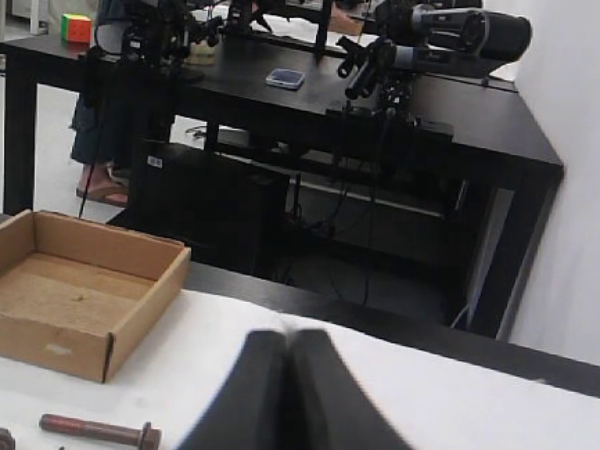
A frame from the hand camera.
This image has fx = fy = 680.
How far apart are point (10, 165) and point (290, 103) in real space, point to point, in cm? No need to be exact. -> roughly 67 centimeters
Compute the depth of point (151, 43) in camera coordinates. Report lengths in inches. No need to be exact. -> roughly 54 inches
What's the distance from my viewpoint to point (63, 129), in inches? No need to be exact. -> roughly 123 inches
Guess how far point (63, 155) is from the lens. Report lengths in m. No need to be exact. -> roughly 2.84 meters
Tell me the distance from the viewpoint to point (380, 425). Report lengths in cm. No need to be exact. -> roughly 9 centimeters
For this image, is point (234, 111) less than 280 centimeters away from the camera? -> yep
